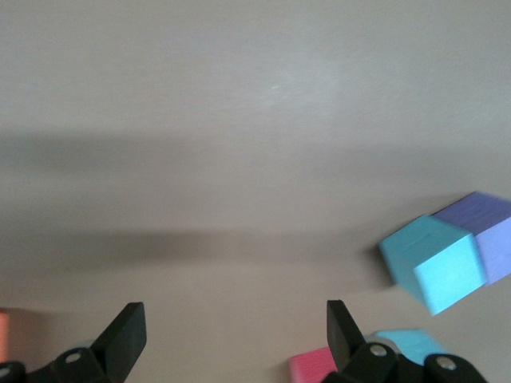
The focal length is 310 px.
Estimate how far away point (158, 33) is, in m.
0.240
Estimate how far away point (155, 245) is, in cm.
27.8
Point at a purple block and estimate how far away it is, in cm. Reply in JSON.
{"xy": [481, 213], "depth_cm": 30.3}
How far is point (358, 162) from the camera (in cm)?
29.9
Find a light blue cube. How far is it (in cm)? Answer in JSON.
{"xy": [432, 257], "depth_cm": 27.6}
